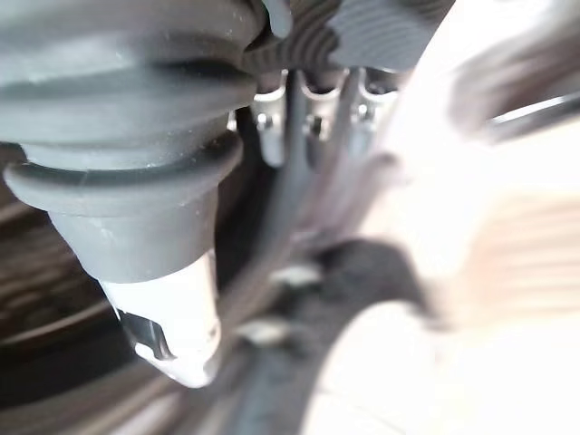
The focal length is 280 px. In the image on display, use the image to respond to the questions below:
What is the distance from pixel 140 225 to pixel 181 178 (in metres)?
0.015

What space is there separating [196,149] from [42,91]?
0.027m

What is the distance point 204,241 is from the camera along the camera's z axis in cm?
8.1

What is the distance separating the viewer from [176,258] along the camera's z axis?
76 millimetres

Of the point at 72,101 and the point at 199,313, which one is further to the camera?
the point at 199,313

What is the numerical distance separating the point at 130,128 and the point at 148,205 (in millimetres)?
17

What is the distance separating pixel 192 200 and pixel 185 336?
0.159ft

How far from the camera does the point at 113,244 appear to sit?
0.222ft

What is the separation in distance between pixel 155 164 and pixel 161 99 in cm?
1.5

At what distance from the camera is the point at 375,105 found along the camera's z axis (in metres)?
0.142

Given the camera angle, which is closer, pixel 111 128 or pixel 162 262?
pixel 111 128

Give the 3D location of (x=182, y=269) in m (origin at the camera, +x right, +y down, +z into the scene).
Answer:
(-0.026, 0.010, 0.078)

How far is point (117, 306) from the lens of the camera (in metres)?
0.086

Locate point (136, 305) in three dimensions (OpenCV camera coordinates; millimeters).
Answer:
(-40, 21, 83)

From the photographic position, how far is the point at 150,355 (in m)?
0.095

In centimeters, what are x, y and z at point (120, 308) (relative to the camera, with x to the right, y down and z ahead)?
(-4.6, 2.3, 8.5)

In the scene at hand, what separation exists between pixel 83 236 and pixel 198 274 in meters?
0.030

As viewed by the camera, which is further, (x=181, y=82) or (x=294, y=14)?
(x=294, y=14)

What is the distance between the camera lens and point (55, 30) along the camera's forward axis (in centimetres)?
4.0

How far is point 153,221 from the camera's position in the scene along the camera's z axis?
0.218 feet

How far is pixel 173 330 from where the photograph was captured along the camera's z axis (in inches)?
3.53
